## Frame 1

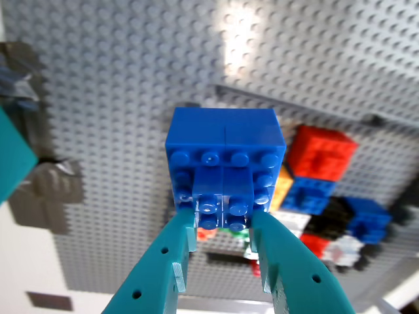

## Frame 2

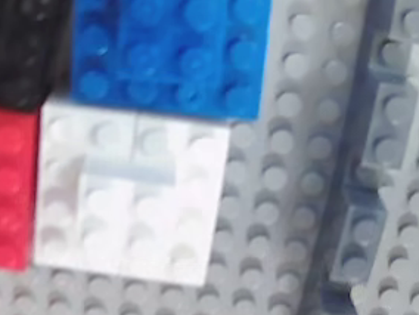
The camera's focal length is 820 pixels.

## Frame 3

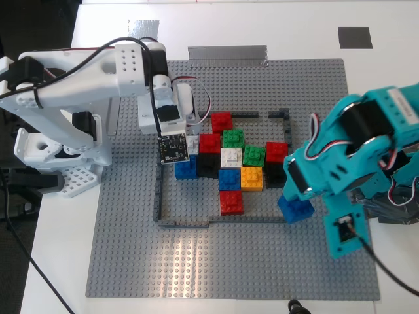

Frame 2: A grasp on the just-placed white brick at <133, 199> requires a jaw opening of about 3.2 cm.
